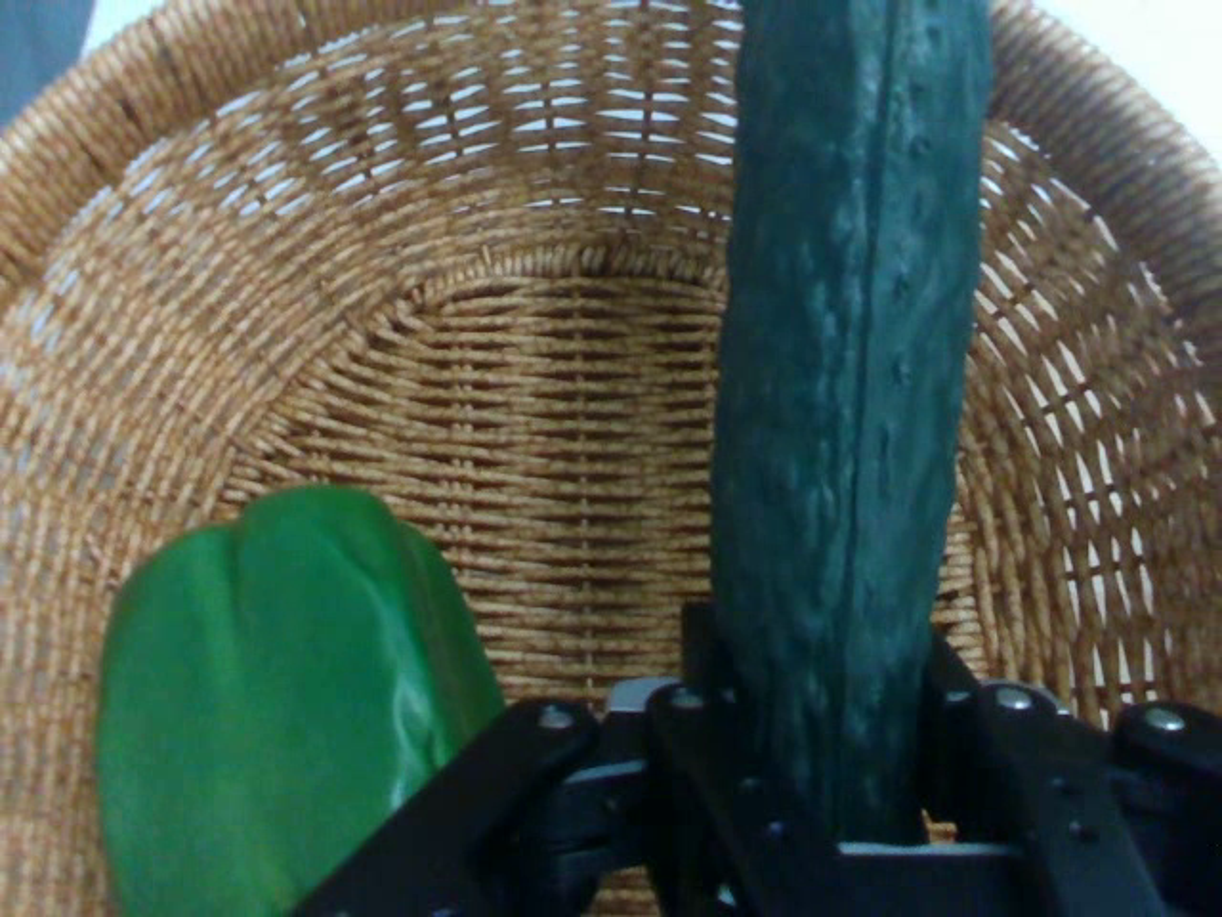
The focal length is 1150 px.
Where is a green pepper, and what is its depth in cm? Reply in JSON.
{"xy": [270, 709], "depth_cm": 19.6}
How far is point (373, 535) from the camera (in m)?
0.215
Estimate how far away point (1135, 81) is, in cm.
20.7
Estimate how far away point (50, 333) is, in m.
0.248
